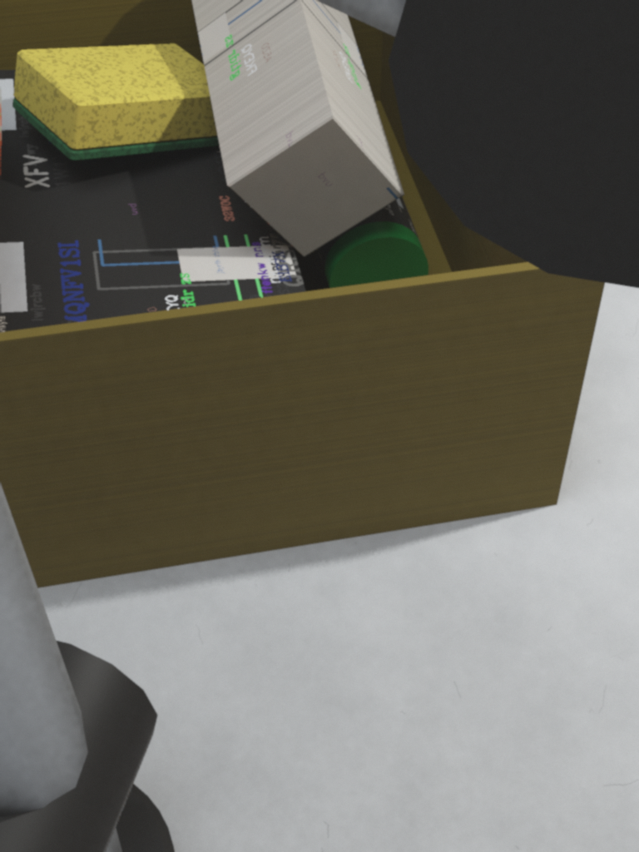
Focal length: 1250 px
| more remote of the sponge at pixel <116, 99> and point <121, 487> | sponge at pixel <116, 99> |
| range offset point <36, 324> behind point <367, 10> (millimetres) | 460 |
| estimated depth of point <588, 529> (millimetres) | 662 |
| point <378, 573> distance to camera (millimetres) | 643 |
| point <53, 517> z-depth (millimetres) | 600 |
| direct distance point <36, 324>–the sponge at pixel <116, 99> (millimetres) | 147 |
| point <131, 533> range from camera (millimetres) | 620 |
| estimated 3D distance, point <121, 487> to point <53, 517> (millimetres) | 37 |
